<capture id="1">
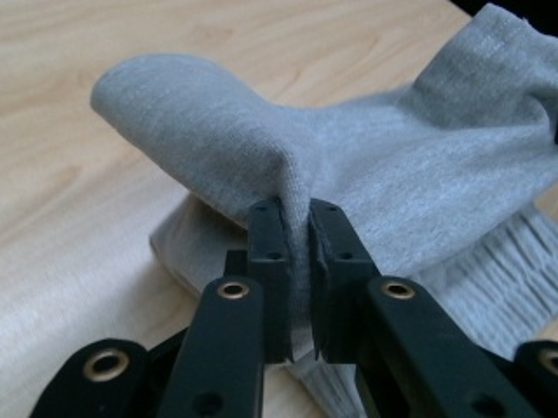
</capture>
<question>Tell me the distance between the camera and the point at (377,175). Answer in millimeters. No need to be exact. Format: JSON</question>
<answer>{"result_mm": 130}</answer>
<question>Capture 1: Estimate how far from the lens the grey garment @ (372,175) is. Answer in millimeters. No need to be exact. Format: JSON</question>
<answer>{"result_mm": 129}</answer>
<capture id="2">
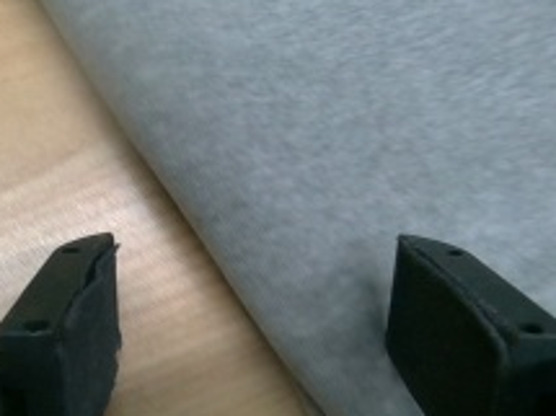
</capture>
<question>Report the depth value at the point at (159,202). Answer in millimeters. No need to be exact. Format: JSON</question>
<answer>{"result_mm": 117}</answer>
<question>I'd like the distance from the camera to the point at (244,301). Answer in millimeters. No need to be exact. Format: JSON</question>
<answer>{"result_mm": 102}</answer>
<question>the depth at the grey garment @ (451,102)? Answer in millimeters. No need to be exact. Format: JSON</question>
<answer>{"result_mm": 146}</answer>
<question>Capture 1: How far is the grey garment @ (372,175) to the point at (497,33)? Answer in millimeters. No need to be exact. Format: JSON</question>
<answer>{"result_mm": 114}</answer>
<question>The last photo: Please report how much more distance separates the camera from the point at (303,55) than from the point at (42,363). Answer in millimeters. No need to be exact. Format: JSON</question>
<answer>{"result_mm": 65}</answer>
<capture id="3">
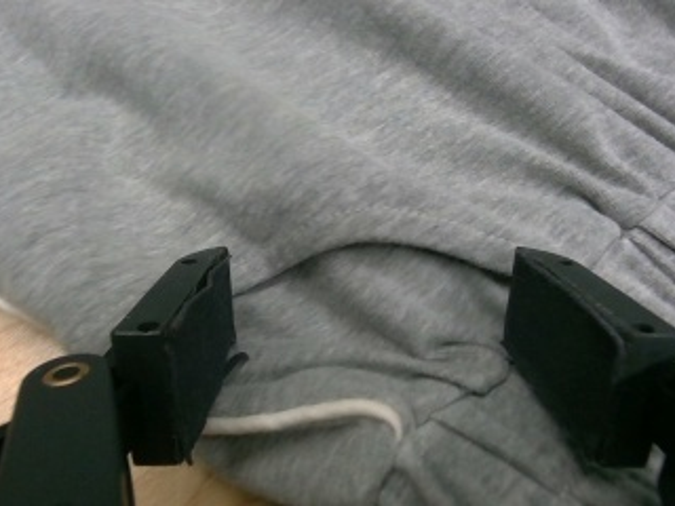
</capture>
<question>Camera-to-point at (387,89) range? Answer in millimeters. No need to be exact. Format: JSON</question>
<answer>{"result_mm": 141}</answer>
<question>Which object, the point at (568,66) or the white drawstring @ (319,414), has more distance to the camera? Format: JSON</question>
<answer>{"result": "point at (568,66)"}</answer>
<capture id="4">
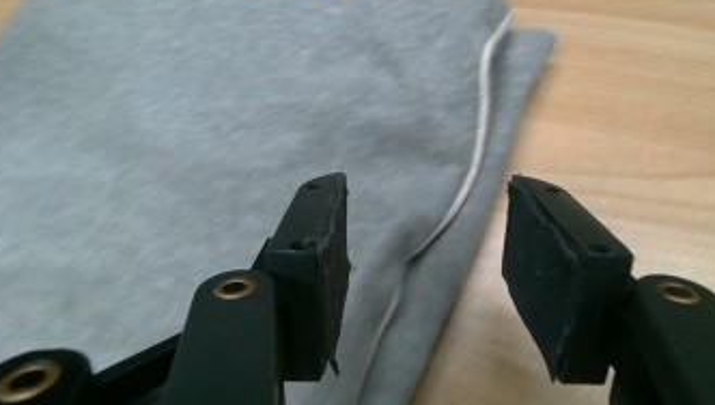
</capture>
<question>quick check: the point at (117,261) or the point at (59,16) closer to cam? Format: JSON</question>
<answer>{"result": "point at (117,261)"}</answer>
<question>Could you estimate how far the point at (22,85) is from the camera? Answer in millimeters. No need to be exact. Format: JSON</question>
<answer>{"result_mm": 219}</answer>
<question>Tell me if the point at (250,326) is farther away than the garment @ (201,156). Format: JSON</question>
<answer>{"result": false}</answer>
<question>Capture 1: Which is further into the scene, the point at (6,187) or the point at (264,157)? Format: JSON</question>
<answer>{"result": "point at (6,187)"}</answer>
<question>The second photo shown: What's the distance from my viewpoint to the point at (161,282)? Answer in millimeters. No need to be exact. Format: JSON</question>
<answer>{"result_mm": 111}</answer>
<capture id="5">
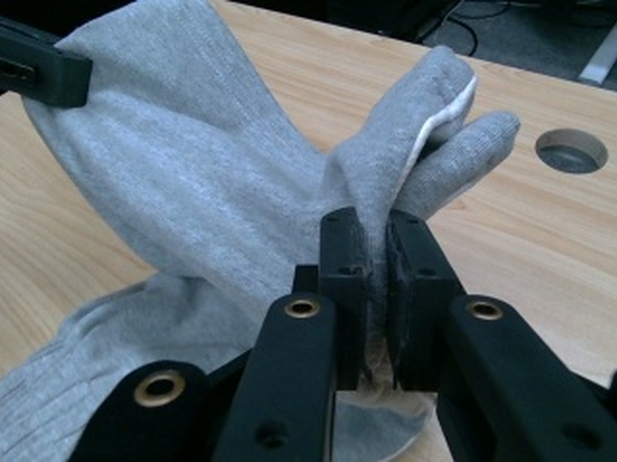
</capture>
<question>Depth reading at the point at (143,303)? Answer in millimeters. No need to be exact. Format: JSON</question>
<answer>{"result_mm": 263}</answer>
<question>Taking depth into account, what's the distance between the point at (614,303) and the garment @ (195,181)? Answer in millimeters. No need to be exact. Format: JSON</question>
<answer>{"result_mm": 234}</answer>
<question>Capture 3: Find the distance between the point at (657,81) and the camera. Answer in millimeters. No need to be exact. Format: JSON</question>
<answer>{"result_mm": 157}</answer>
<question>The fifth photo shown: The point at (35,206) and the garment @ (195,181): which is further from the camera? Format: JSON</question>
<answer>{"result": "point at (35,206)"}</answer>
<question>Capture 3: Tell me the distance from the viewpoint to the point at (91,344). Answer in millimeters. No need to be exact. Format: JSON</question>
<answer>{"result_mm": 86}</answer>
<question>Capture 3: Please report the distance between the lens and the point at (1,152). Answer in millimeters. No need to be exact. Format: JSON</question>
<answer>{"result_mm": 105}</answer>
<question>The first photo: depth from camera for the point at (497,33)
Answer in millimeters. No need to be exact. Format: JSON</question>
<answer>{"result_mm": 183}</answer>
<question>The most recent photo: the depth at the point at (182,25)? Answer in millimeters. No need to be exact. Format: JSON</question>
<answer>{"result_mm": 183}</answer>
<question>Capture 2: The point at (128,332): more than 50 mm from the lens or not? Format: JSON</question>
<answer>{"result": true}</answer>
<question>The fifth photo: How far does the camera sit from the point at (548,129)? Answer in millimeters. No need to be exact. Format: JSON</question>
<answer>{"result_mm": 316}</answer>
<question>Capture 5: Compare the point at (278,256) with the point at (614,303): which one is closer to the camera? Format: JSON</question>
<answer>{"result": "point at (278,256)"}</answer>
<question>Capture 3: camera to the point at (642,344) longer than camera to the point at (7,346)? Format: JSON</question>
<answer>{"result": false}</answer>
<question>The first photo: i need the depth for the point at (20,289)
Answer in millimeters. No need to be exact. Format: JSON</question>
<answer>{"result_mm": 157}</answer>
